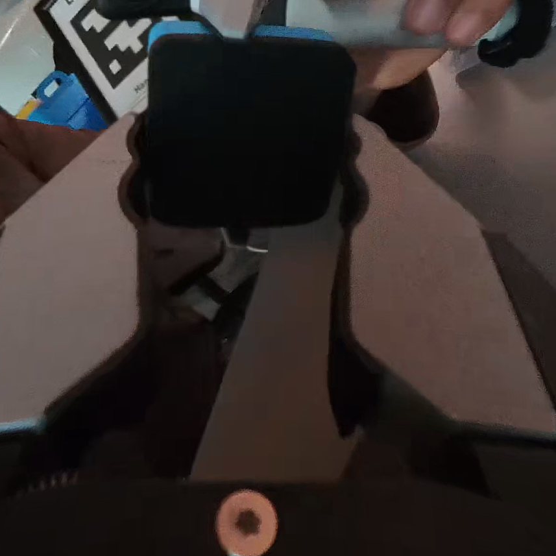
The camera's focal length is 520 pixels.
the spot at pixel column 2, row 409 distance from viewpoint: 66 mm
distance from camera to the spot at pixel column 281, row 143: 127 mm
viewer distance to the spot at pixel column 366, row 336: 78 mm
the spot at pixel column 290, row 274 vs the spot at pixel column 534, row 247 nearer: the spot at pixel column 534, row 247
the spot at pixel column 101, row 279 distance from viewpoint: 82 mm
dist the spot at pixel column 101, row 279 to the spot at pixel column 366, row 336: 41 mm
